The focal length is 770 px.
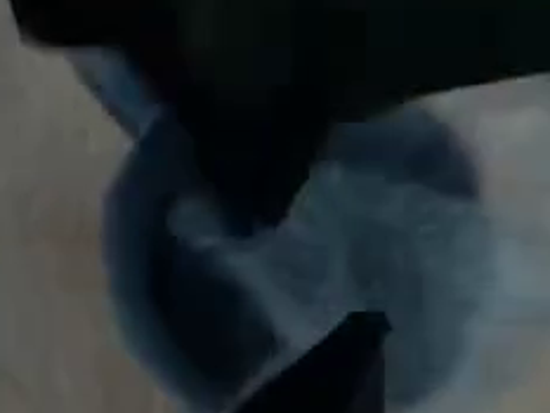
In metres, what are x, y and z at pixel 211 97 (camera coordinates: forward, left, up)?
(0.128, 0.010, 0.018)

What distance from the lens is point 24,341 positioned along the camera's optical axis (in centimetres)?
25.5

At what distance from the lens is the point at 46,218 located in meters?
0.26

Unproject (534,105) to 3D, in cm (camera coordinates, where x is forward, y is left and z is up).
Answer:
(28.4, -10.0, 3.9)

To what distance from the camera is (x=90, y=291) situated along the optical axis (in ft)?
0.85

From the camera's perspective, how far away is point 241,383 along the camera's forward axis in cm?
17.9

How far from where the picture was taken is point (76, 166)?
266 mm

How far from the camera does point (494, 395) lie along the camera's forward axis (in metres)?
0.27

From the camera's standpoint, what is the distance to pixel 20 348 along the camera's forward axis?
0.26m

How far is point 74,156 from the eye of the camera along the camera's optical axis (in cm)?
26.6

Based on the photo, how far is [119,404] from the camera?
10.03 inches
